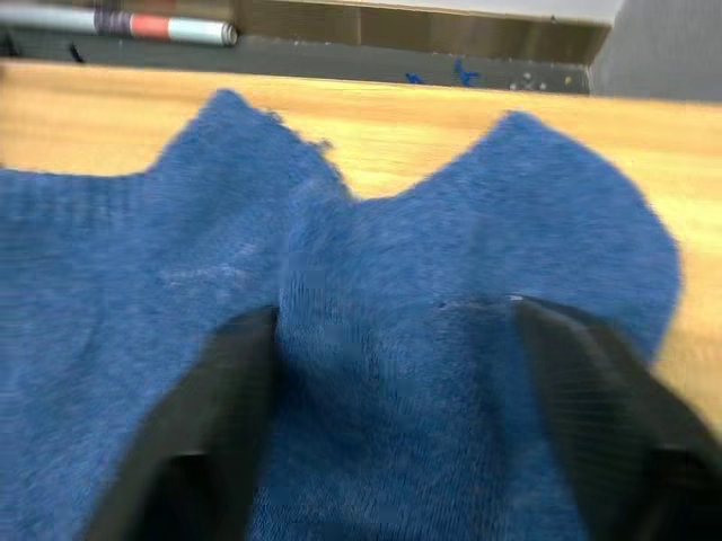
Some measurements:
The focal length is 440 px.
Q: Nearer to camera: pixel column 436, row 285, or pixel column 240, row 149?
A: pixel column 436, row 285
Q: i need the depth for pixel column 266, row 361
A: 3.1 in
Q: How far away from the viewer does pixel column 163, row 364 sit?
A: 3.9 in
